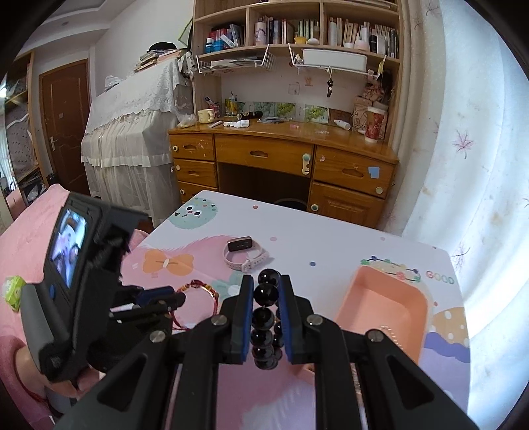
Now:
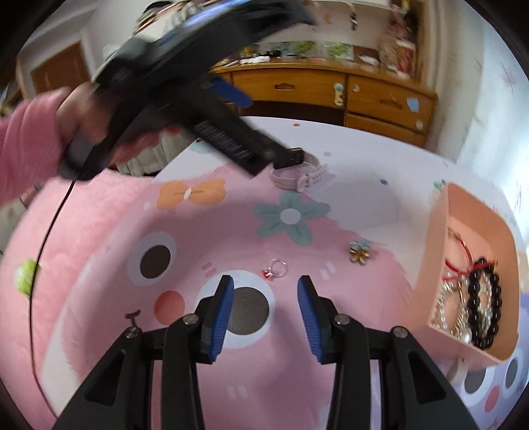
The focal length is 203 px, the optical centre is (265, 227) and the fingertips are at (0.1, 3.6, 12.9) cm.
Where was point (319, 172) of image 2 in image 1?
[260, 257]
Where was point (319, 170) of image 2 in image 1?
[261, 255]
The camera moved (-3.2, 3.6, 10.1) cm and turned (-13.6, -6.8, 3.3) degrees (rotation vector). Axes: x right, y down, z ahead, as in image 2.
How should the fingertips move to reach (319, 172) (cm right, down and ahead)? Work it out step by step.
Match in image 1: (260, 257)
Lens distortion: too large to triangulate
Depth by eye ≈ 22.7 cm
Right of the camera ≈ 6.4 cm
Down from the camera ≈ -6.6 cm
Offset = (right, down, depth) - fingertips = (6.4, -6.6, 22.7) - (0.1, 3.6, 12.9) = (6.3, -10.2, 9.8) cm
Would closing now pinch that exact spot? no
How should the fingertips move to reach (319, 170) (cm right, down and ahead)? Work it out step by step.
Match in image 1: (261, 255)
Lens distortion: too large to triangulate
Depth by eye ≈ 22.5 cm
Right of the camera ≈ 6.4 cm
Down from the camera ≈ -6.8 cm
Offset = (right, down, depth) - fingertips = (6.4, -6.8, 22.5) - (0.1, 3.6, 12.9) = (6.3, -10.4, 9.6) cm
Would closing now pinch that exact spot? no
